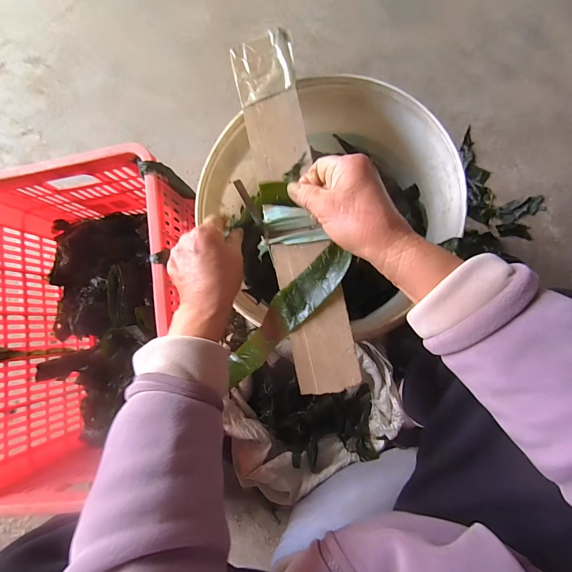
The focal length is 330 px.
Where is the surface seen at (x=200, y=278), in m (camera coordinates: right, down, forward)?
(-0.081, -0.007, 0.310)

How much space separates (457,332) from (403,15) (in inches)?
34.67

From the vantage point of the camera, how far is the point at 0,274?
583 mm

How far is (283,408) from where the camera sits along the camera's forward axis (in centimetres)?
56.8

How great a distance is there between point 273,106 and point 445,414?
359mm

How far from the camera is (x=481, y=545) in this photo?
0.765 ft

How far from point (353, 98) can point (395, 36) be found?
533 mm

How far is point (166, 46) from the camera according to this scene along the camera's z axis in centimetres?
84.3

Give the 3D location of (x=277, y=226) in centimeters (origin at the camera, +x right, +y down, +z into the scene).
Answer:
(-0.8, -6.0, 32.5)

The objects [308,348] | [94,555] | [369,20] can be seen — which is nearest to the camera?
[94,555]

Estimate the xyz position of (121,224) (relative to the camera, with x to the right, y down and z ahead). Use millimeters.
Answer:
(-346, -129, 683)

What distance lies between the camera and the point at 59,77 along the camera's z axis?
2.886 ft

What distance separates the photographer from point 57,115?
863 mm

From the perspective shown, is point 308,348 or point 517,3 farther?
point 517,3

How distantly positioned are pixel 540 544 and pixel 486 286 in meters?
0.22

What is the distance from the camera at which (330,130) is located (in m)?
0.48

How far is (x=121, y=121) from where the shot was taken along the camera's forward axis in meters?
0.84

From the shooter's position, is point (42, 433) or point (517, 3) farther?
point (517, 3)

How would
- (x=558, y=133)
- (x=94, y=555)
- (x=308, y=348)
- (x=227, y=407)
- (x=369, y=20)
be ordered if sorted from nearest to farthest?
(x=94, y=555)
(x=308, y=348)
(x=227, y=407)
(x=558, y=133)
(x=369, y=20)

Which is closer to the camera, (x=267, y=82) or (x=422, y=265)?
(x=422, y=265)

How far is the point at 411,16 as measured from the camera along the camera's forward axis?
2.504ft

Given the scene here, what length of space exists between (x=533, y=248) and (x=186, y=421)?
2.474 ft

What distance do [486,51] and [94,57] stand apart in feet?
3.21
